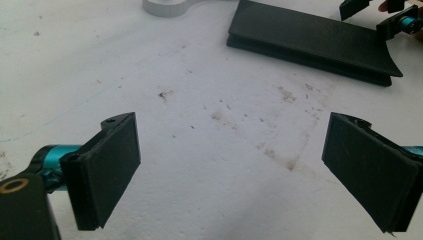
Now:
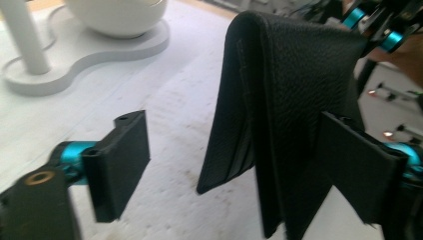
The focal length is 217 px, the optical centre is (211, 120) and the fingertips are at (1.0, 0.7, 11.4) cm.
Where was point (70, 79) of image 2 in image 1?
[186, 8]
